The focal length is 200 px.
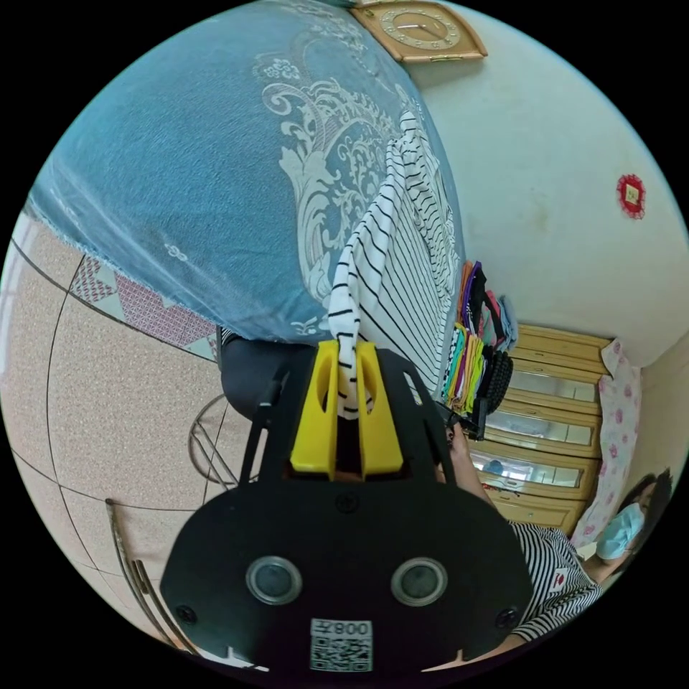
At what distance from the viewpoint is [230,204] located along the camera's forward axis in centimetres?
12.3

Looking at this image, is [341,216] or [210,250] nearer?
[210,250]

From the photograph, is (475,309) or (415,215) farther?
(475,309)

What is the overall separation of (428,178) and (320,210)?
61.9 centimetres

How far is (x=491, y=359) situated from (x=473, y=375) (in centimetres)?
57.6

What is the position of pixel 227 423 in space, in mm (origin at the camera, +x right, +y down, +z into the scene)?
(-586, 350, 844)

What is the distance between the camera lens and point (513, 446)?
5.413 ft

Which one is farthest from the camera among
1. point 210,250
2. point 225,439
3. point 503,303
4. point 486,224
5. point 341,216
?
point 503,303

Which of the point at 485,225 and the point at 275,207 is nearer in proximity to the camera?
the point at 275,207

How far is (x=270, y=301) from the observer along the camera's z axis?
0.728 feet

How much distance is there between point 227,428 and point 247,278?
942mm

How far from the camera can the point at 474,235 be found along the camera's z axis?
127.0 centimetres

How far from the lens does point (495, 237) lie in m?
1.18

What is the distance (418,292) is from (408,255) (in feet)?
0.40

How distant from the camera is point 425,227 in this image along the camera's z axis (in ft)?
1.58

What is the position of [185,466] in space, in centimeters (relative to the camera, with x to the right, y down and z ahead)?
(-74.8, 53.4, 65.4)

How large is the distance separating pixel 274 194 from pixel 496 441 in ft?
8.84

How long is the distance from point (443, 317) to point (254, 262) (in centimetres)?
84.2

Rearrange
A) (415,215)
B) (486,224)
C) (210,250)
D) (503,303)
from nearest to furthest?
(210,250) → (415,215) → (486,224) → (503,303)

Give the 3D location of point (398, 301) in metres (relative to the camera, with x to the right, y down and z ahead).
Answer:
(0.104, -0.102, 0.398)

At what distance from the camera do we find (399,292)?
39.5 centimetres

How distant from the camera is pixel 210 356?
750 millimetres

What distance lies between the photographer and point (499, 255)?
1326 mm
